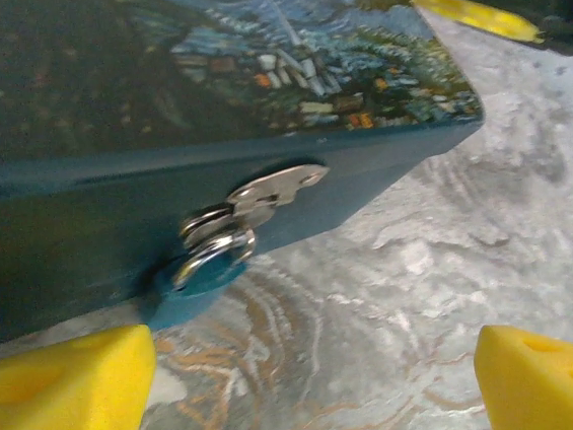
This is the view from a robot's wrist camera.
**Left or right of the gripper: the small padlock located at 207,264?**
Left, I think.

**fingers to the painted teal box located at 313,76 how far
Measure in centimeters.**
About 6.1 cm.

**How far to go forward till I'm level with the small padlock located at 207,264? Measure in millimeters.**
7 mm forward.

